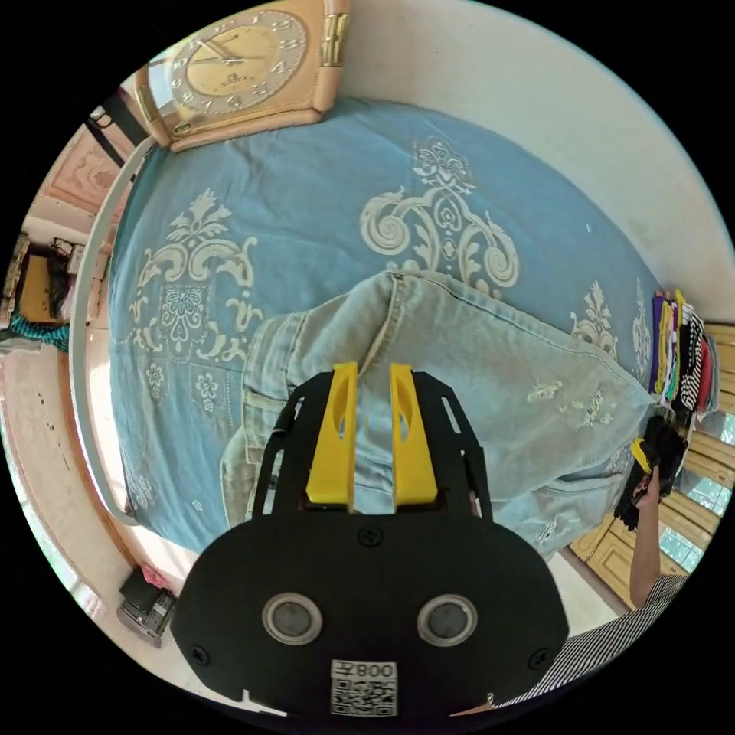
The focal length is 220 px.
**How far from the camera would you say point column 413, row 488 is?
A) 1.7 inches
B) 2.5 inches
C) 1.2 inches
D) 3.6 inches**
B

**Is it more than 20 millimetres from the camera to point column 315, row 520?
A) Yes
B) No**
A

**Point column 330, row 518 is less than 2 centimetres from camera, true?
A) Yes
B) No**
B

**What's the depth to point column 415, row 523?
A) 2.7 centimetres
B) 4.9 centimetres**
B

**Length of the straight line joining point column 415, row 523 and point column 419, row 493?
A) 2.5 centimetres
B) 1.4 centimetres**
B

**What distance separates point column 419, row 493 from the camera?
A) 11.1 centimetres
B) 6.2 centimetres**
B

